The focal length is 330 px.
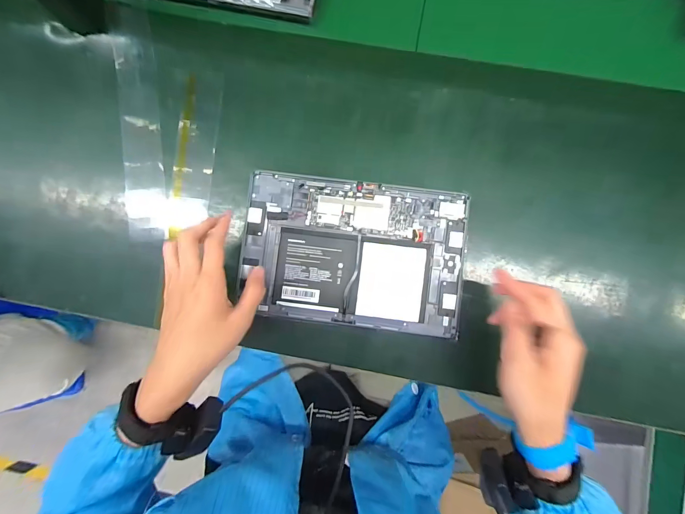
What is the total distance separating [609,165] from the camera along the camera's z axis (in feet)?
1.280

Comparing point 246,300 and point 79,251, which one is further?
point 79,251

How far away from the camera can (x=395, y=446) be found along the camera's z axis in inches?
18.59

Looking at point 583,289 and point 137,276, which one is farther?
point 137,276

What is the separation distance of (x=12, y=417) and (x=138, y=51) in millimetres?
1757

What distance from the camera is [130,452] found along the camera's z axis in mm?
301

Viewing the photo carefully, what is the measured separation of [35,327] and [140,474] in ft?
2.069

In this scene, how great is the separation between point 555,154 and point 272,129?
0.342 meters

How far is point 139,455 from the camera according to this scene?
305 mm

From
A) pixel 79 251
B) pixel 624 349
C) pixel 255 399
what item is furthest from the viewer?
pixel 255 399

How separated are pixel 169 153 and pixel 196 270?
0.645 feet

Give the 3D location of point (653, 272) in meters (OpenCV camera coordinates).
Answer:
(0.365, 0.018, 0.387)

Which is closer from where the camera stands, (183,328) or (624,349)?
(183,328)

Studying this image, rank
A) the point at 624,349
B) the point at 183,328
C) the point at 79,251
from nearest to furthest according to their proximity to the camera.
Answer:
1. the point at 183,328
2. the point at 624,349
3. the point at 79,251

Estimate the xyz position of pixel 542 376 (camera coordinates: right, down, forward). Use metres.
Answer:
(0.168, 0.100, 0.276)

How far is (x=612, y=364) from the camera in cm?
37.8

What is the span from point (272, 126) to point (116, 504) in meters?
0.423

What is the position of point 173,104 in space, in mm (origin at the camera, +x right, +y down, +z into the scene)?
(-214, -193, 417)

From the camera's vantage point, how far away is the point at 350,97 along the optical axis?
1.348 ft

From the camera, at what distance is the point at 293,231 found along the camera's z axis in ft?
1.274

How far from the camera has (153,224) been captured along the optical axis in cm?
41.3

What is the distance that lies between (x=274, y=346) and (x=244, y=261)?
111 mm

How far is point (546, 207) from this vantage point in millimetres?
391
